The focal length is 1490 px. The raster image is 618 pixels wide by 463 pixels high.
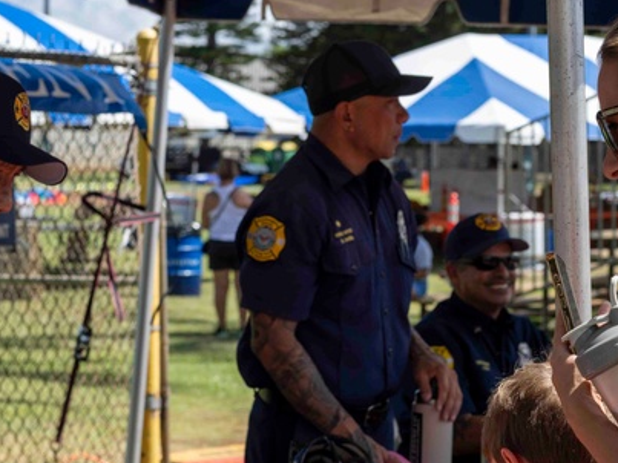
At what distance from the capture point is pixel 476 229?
492 centimetres

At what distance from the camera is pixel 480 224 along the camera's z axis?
4.92m

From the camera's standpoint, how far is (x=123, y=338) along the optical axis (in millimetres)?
14490

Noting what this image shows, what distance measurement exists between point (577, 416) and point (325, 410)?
82.8 inches

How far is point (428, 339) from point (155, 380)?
1708mm

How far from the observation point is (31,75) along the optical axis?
578cm

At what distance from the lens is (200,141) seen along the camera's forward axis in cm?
5327

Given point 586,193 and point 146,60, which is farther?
point 146,60

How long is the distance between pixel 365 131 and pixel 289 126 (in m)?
19.5

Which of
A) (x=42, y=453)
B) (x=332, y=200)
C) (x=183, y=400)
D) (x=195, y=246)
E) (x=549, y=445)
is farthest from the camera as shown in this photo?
(x=195, y=246)

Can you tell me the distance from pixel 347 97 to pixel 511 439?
1959 mm

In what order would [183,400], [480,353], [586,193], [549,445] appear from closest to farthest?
1. [549,445]
2. [586,193]
3. [480,353]
4. [183,400]

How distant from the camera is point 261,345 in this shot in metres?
3.92

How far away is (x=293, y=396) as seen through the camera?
3.83 m

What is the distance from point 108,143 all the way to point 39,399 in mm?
1876

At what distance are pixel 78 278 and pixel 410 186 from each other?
40.0 metres

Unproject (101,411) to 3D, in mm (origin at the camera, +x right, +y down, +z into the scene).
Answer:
(-1417, 1234, 10105)

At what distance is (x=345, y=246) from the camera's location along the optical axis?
4038mm

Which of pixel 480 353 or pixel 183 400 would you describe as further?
pixel 183 400

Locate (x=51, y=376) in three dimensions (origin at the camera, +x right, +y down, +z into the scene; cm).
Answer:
(-201, 113, 1150)

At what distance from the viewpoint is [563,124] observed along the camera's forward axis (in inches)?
106

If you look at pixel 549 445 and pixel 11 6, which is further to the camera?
pixel 11 6

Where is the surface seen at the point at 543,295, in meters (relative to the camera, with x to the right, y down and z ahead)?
(2.42, 0.66, 15.56)
